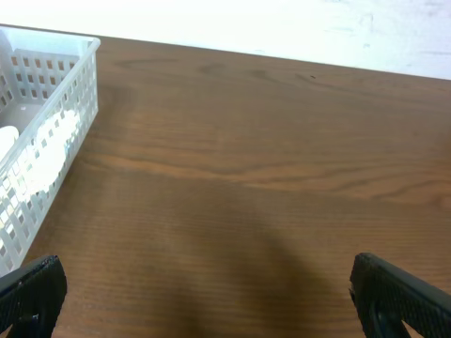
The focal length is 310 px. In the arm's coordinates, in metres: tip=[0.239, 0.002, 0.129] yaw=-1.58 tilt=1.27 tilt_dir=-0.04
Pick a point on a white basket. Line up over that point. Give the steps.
White basket: at (15, 80)
Going straight down, the gripper lands: below the image
Gap right in the image ≈ -0.213 m
Gap up in the image ≈ 0.282 m
Image right, in the arm's axes = (cos(yaw), sin(yaw)) = (cos(-1.58), sin(-1.58)) = (-0.009, -1.000)
Image up, in the arm's axes = (-sin(yaw), cos(yaw)) = (1.000, -0.009)
Move = gap right · image right + gap up · image up = -0.213 · (-0.009, -1.000) + 0.282 · (1.000, -0.009) = (0.284, 0.210) m
Goal = tip + move = (0.239, 0.002) + (0.284, 0.210) = (0.523, 0.212) m
Length of the move = √(0.284² + 0.210²) = 0.353 m
Already lined up (within 0.02 m)? 0.353 ≥ 0.02, so no
